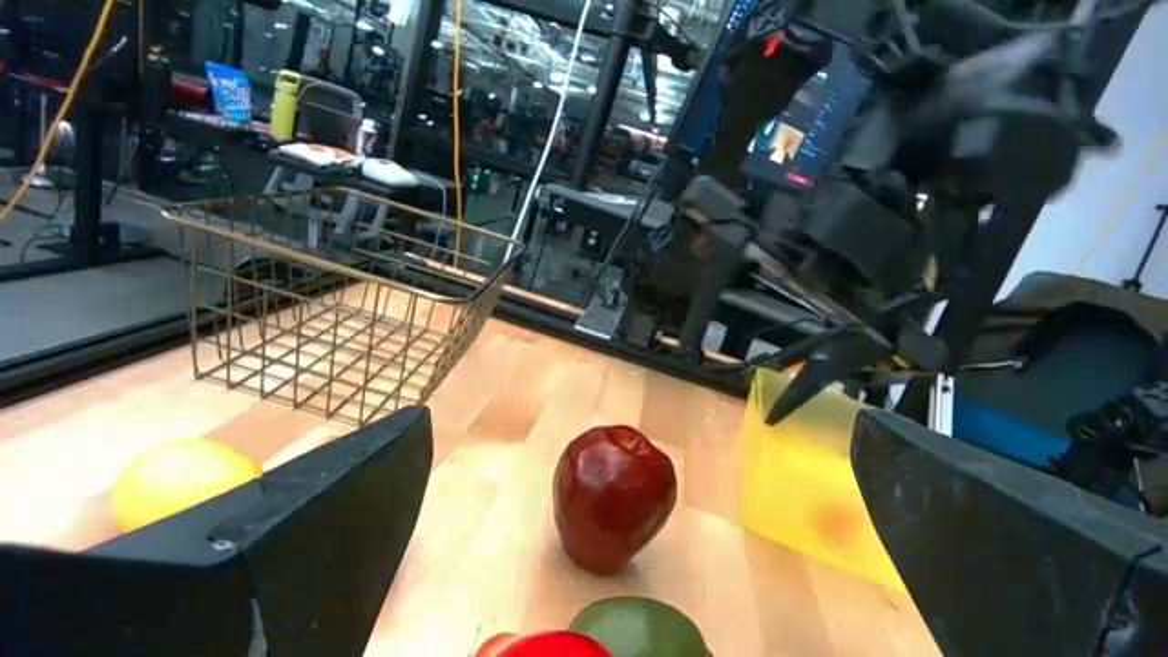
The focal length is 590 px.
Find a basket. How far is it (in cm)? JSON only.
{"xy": [285, 329], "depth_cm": 54.8}
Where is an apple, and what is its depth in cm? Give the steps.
Position in the image: (614, 486)
Edge pixels: (561, 540), (654, 447)
Span in the image = sqrt((654 - 561)**2 + (540 - 447)**2) = 132 px
True span ~ 7.9 cm
Depth = focal length * true span / span in the image = 590 * 7.9 / 132 = 35.3 cm
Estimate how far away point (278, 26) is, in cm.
329.3
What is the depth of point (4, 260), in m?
2.279
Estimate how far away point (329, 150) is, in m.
2.117
